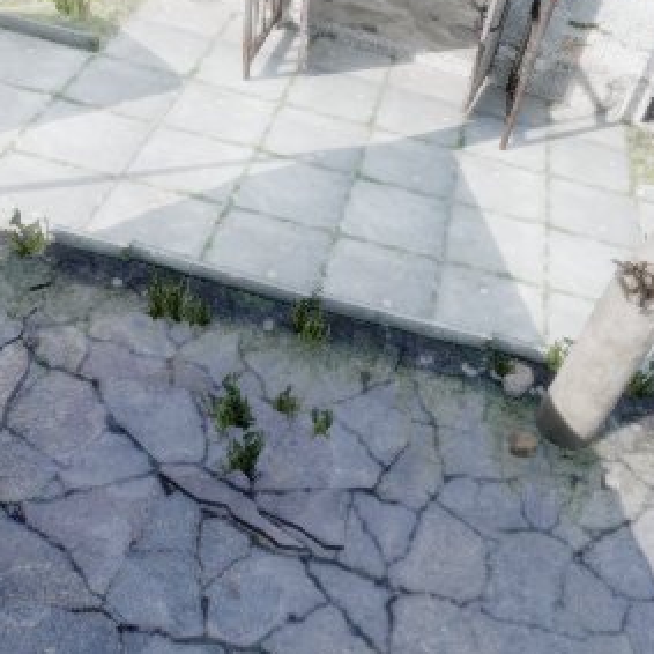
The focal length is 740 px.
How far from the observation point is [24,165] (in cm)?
706

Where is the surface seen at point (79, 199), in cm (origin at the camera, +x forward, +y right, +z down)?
(682, -209, -102)

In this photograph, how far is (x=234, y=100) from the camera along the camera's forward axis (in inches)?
332

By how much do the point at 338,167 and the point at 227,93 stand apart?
1611 millimetres

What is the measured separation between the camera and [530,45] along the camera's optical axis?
854 cm

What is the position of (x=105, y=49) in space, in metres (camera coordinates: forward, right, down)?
(8.77, -2.33, -2.86)

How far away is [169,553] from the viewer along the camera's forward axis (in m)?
4.38

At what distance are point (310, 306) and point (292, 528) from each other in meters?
2.11

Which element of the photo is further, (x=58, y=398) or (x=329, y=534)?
(x=58, y=398)

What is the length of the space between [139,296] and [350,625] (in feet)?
10.2

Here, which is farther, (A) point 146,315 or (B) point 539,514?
(A) point 146,315

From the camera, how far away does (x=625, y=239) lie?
7.66 m

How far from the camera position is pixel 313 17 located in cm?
998

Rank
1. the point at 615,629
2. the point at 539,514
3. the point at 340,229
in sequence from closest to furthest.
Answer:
the point at 615,629 → the point at 539,514 → the point at 340,229

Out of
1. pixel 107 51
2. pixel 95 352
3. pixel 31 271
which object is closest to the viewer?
pixel 95 352

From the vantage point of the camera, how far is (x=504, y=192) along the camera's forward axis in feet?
26.1

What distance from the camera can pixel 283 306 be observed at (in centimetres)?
619

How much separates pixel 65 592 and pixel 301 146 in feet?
17.0

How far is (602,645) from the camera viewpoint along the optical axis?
4278 mm

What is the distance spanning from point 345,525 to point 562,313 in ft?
10.3

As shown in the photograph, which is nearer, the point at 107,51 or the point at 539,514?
the point at 539,514

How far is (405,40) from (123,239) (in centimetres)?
520

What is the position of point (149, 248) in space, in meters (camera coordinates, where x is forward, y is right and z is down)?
(6.25, -1.40, -0.57)
